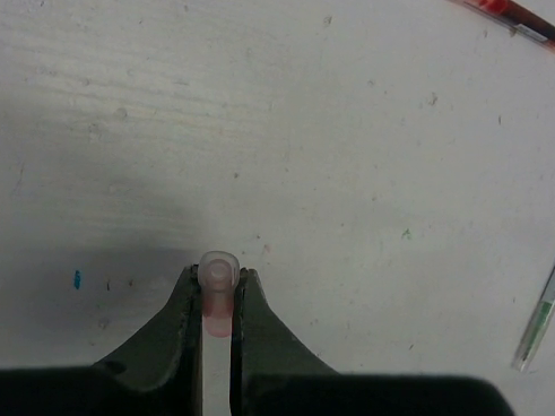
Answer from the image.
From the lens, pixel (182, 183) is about 156 mm away.
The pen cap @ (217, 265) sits 133 mm from the camera.
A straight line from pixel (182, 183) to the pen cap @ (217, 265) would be 38 mm long.
